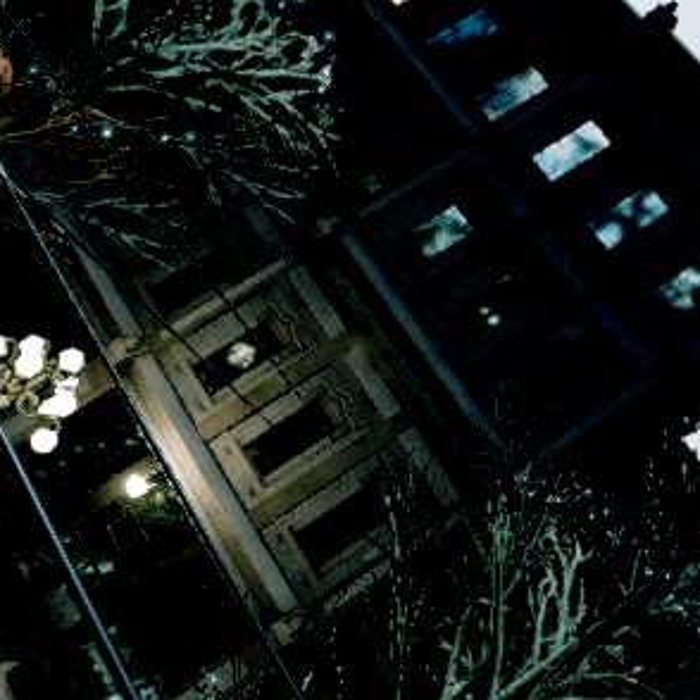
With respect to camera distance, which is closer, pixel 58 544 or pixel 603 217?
pixel 58 544

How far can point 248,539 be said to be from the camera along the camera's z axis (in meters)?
11.4

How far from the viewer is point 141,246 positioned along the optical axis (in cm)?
1393

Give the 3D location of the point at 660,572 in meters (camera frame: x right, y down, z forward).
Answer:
(2.89, 2.05, 6.75)

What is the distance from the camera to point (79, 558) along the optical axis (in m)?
12.0

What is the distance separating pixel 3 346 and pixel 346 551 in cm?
544

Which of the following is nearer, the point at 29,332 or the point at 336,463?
the point at 336,463

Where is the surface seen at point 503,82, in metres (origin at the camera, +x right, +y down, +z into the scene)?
(2.95, -5.08, 14.04)

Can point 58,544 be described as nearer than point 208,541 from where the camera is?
Yes

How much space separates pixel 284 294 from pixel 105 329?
302 cm

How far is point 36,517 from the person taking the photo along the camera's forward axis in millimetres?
1814

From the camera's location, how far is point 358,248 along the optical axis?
12636 mm

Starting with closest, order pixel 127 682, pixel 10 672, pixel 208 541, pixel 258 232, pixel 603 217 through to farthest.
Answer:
pixel 127 682 < pixel 208 541 < pixel 10 672 < pixel 603 217 < pixel 258 232

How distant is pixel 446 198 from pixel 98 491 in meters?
7.28

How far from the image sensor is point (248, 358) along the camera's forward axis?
1268 centimetres

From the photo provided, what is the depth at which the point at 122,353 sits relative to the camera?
12370mm

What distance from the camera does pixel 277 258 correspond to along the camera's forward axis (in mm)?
12948

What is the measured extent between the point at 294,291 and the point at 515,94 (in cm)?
567

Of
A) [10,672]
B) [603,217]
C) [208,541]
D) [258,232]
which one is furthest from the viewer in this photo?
[258,232]

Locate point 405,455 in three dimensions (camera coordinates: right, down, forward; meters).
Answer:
(0.92, 1.59, 11.62)

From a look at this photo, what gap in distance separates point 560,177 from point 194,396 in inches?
283

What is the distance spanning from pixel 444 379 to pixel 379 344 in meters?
1.23

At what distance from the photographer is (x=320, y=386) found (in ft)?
40.2
